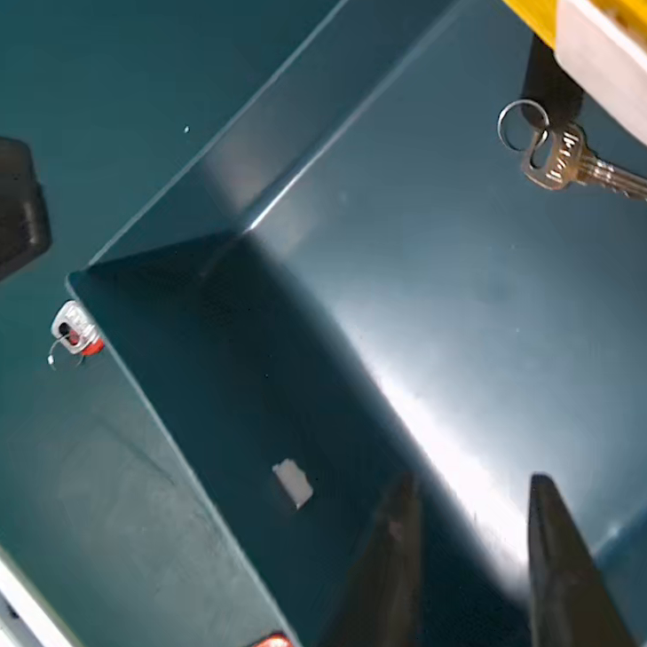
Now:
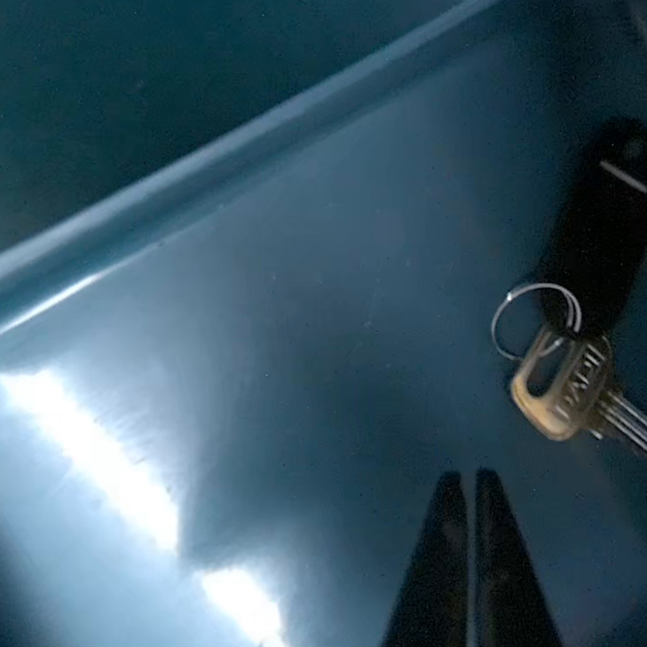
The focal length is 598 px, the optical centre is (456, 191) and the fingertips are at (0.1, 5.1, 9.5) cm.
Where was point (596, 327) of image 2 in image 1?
[562, 119]
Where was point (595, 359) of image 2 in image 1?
[570, 140]
